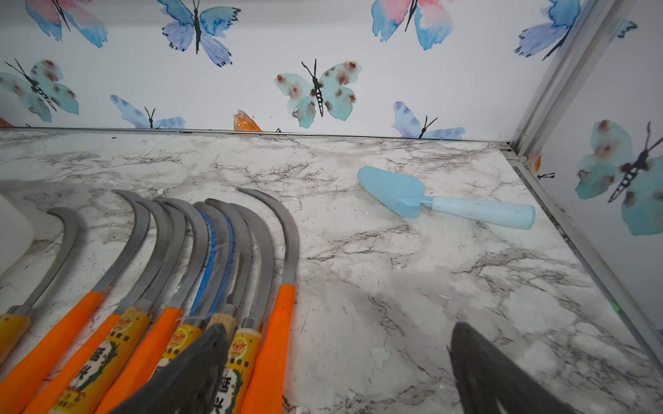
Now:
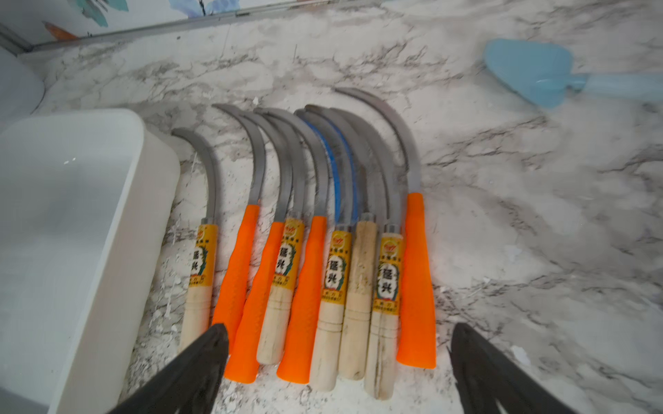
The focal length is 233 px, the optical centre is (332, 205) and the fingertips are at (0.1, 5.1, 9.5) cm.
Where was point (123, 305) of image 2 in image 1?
out of view
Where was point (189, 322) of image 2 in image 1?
out of view
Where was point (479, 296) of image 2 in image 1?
out of view
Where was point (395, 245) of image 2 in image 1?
[245, 344]
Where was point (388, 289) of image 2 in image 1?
[217, 409]
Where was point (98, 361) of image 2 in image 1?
out of view
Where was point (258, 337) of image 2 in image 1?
out of view
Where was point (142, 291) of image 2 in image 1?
out of view
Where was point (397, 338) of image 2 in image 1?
out of view
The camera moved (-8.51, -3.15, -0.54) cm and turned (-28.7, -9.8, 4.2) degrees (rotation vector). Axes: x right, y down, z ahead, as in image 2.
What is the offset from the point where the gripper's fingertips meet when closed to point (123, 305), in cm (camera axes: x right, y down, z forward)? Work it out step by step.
Same point in image 1: out of view, so can't triangulate
Depth by eye ≈ 23.5 cm
Right of the camera ≈ -21.2 cm
Down from the camera ≈ 9.4 cm
Offset = (right, down, depth) - fingertips = (-21.2, 9.4, 23.5) - (0.1, 5.1, 9.5) = (-21.3, 4.3, 14.0) cm
Would closing now pinch that exact spot? no
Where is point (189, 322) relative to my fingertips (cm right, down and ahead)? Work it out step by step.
Same point in image 1: out of view, so can't triangulate
Depth by eye ≈ 23.0 cm
Right of the camera ≈ -14.2 cm
Down from the camera ≈ 10.8 cm
Offset = (right, down, depth) - fingertips = (-14.2, 10.8, 23.0) - (0.1, 5.1, 9.5) = (-14.3, 5.7, 13.5) cm
Would closing now pinch that exact spot? no
